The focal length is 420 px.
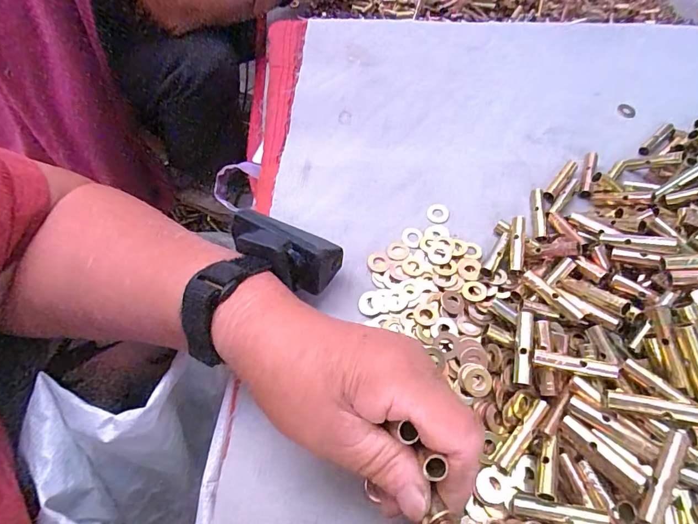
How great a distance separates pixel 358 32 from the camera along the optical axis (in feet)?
1.326

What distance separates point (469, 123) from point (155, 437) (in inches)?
13.42

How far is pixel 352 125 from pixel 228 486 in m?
0.269

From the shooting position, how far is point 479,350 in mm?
249

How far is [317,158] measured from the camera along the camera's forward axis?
0.331m

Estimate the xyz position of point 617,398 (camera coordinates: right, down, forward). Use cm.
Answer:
(13.9, 7.0, 20.7)

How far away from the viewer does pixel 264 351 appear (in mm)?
195

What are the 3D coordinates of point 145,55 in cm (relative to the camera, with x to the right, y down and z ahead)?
(-32.5, -33.3, 70.0)

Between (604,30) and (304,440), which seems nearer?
(304,440)

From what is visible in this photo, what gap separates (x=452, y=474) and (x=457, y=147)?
25.6cm

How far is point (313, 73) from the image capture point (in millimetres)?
375

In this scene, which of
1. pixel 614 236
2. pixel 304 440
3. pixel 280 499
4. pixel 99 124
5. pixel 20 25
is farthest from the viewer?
pixel 99 124

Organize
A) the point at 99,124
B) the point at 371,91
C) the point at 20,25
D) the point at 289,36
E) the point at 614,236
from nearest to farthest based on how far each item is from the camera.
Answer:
1. the point at 614,236
2. the point at 371,91
3. the point at 289,36
4. the point at 20,25
5. the point at 99,124

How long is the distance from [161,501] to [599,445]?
0.347 meters

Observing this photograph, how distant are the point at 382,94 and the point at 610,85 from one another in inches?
8.71

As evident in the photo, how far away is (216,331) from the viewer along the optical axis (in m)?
0.215

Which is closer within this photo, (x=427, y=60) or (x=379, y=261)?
(x=379, y=261)

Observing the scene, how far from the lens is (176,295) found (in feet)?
0.763

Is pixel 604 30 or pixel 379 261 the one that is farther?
pixel 604 30

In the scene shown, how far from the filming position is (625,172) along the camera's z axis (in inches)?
13.18

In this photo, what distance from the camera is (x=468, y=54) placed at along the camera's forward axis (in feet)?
1.311

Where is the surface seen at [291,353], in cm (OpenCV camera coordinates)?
(-2.5, 4.1, 19.1)

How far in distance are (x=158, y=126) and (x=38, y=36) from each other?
0.651ft
